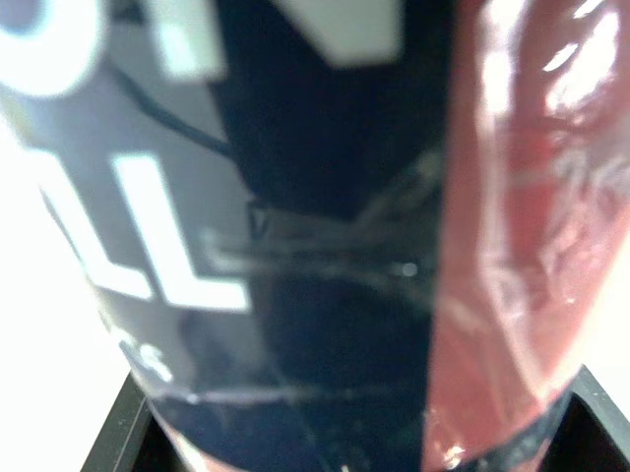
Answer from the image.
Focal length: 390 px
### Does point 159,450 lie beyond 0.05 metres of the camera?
yes

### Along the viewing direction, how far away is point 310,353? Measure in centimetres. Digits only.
4.8

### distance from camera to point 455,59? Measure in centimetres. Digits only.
3.8

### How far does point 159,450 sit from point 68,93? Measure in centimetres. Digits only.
5.9

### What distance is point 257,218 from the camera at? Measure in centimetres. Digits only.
4.4

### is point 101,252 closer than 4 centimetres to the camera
no

